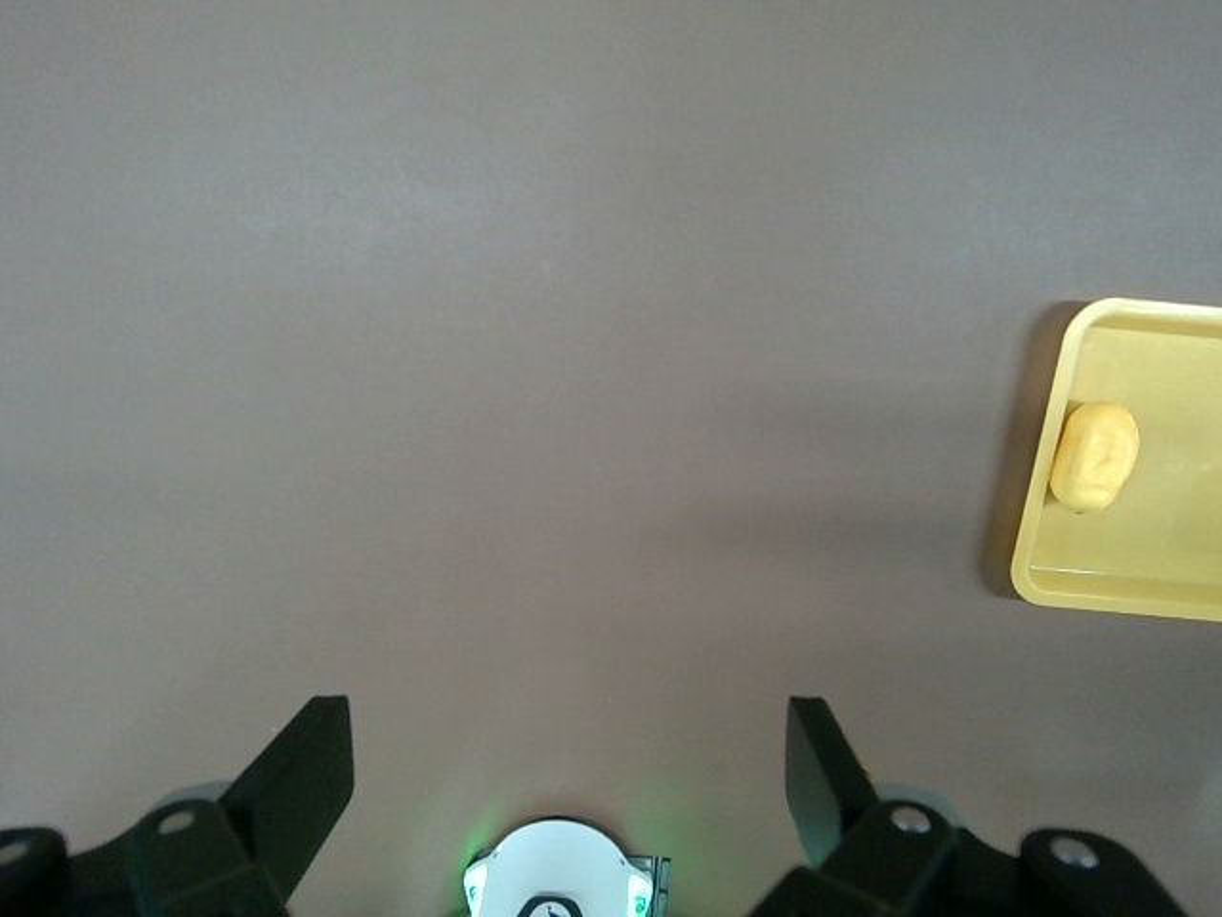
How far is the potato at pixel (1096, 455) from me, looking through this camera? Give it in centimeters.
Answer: roughly 59 cm
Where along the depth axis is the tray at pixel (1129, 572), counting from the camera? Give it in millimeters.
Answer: roughly 650 mm
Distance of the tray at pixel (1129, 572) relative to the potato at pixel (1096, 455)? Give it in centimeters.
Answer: roughly 14 cm
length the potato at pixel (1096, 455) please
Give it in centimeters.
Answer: roughly 9 cm
